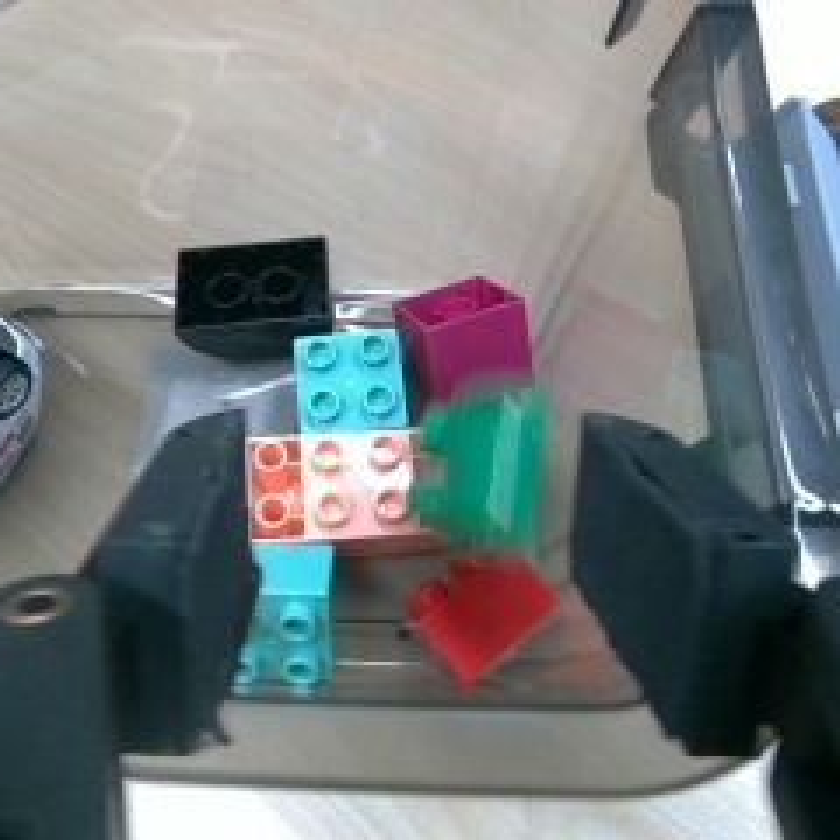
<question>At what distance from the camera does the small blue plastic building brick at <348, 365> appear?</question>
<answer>22.6 cm.</answer>
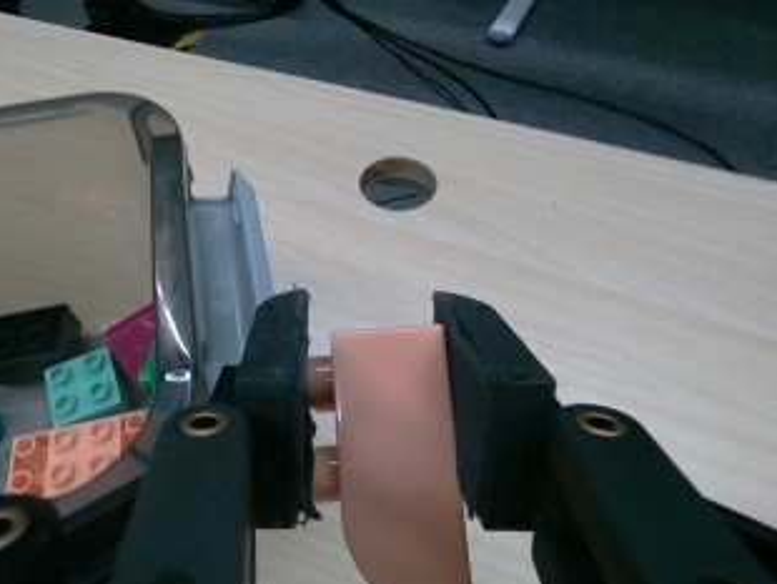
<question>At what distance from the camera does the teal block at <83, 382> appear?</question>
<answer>25.3 cm.</answer>
